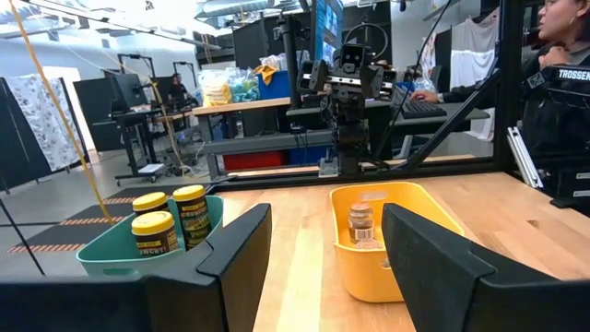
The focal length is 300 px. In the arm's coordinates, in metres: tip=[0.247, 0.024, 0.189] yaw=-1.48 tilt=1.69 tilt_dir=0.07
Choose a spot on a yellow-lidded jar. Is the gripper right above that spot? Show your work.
Yellow-lidded jar: pixel (152, 225)
Where the gripper would land: below the image
Error right in the image ≈ -0.199 m
Error up in the image ≈ 0.236 m
Image right, in the arm's axes = (cos(yaw), sin(yaw)) = (cos(-1.48), sin(-1.48)) = (0.091, -0.996)
Image up, in the arm's axes = (-sin(yaw), cos(yaw)) = (0.996, 0.091)
Move = error right × image right + error up × image up = -0.199 × (0.091, -0.996) + 0.236 × (0.996, 0.091) = (0.217, 0.220) m
Goal = tip + move = (0.247, 0.024) + (0.217, 0.220) = (0.464, 0.244) m
Length of the move = √(0.217² + 0.220²) = 0.309 m
Lined up (within 0.02 m)? 0.309 ≥ 0.02, so no
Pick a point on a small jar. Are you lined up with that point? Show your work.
Small jar: pixel (361, 225)
Where the gripper would land: below the image
Error right in the image ≈ 0.069 m
Error up in the image ≈ 0.322 m
Image right, in the arm's axes = (cos(yaw), sin(yaw)) = (cos(-1.48), sin(-1.48)) = (0.091, -0.996)
Image up, in the arm's axes = (-sin(yaw), cos(yaw)) = (0.996, 0.091)
Move = error right × image right + error up × image up = 0.069 × (0.091, -0.996) + 0.322 × (0.996, 0.091) = (0.327, -0.039) m
Goal = tip + move = (0.247, 0.024) + (0.327, -0.039) = (0.574, -0.015) m
Length of the move = √(0.327² + (-0.039)²) = 0.329 m
Lined up (within 0.02 m)? 0.329 ≥ 0.02, so no
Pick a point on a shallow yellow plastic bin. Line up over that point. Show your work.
Shallow yellow plastic bin: pixel (370, 280)
Where the gripper would land: below the image
Error right in the image ≈ 0.050 m
Error up in the image ≈ 0.187 m
Image right, in the arm's axes = (cos(yaw), sin(yaw)) = (cos(-1.48), sin(-1.48)) = (0.091, -0.996)
Image up, in the arm's axes = (-sin(yaw), cos(yaw)) = (0.996, 0.091)
Move = error right × image right + error up × image up = 0.050 × (0.091, -0.996) + 0.187 × (0.996, 0.091) = (0.191, -0.033) m
Goal = tip + move = (0.247, 0.024) + (0.191, -0.033) = (0.438, -0.009) m
Length of the move = √(0.191² + (-0.033)²) = 0.194 m
Lined up before moving (within 0.02 m)? 0.194 ≥ 0.02, so no
